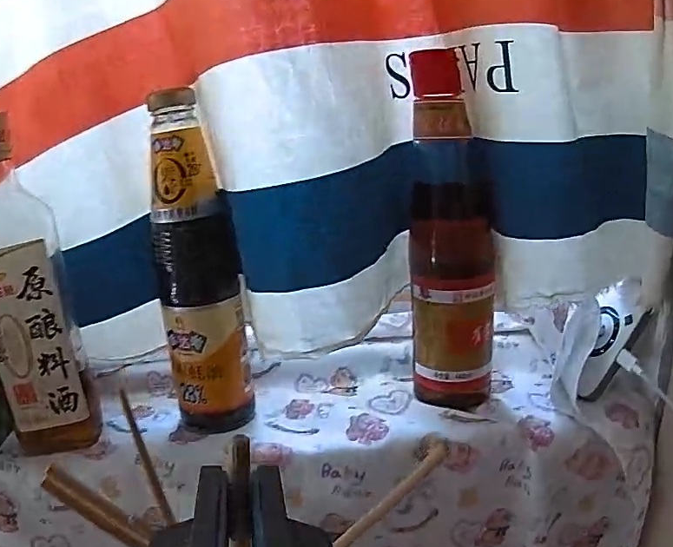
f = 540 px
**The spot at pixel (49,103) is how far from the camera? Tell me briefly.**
Along the camera's viewing axis, the spot at pixel (49,103) is 0.327 m out.

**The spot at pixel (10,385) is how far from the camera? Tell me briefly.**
Along the camera's viewing axis, the spot at pixel (10,385) is 0.326 m out.

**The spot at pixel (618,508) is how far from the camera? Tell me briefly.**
Along the camera's viewing axis, the spot at pixel (618,508) is 0.377 m out.

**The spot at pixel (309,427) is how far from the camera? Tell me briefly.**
Along the camera's viewing axis, the spot at pixel (309,427) is 0.377 m out.

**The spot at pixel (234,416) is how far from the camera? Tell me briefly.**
Along the camera's viewing axis, the spot at pixel (234,416) is 0.376 m out.

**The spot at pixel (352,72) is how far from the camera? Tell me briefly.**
Along the camera's viewing axis, the spot at pixel (352,72) is 0.323 m out.

